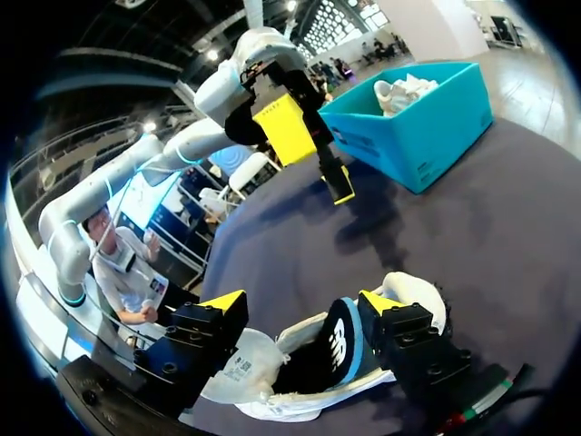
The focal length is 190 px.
The z-distance from the camera to the white tongue at x=239, y=365 is 12.3 cm.
Of the spot at x=232, y=205 and the spot at x=266, y=231, the shallower in depth is the spot at x=266, y=231.
The distance between the lens and the spot at x=190, y=274 is 256.8 cm.
The picture puts the spot at x=276, y=254 at a depth of 42.2 cm.
The segment joining the spot at x=190, y=274 and the white tongue at x=239, y=365 has a length of 307.5 cm.
